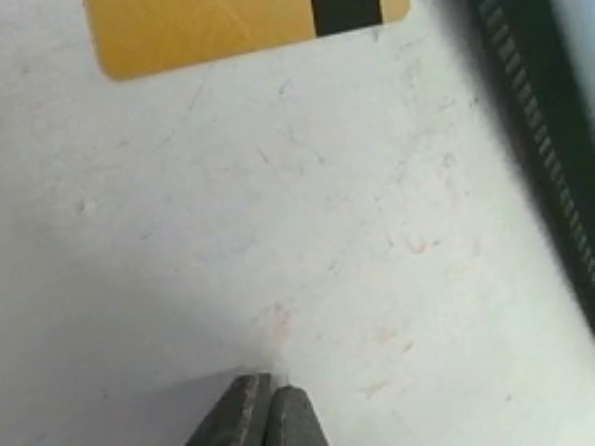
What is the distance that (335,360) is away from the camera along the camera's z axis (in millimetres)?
158

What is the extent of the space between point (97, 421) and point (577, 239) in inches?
3.74

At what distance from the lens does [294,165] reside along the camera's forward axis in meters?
0.147

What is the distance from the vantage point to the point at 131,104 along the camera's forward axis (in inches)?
5.21

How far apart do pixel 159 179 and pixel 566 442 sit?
0.360ft

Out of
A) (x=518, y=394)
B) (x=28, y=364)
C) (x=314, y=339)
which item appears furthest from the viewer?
(x=518, y=394)

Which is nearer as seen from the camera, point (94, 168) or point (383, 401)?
point (94, 168)

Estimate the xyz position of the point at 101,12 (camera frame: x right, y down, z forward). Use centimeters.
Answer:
(-2.7, -2.9, 12.8)

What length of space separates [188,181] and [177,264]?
0.51 inches

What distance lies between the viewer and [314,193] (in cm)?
15.0

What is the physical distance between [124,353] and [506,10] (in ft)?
0.275

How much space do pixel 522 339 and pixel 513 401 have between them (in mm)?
13

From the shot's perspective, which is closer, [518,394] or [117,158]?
[117,158]

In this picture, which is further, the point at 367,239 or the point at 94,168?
the point at 367,239

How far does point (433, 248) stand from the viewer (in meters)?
0.164

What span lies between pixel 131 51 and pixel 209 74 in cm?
1.3

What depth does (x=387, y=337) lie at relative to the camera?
0.162m

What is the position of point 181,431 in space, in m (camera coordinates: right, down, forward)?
(-0.019, 0.034, 0.145)

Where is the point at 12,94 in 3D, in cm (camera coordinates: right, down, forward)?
(-3.9, -1.7, 12.4)

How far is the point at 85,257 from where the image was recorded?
0.435 feet

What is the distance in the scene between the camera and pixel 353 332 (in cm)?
15.8

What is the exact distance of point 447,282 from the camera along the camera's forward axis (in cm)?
16.7

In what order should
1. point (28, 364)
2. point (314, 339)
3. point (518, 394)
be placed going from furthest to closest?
point (518, 394)
point (314, 339)
point (28, 364)
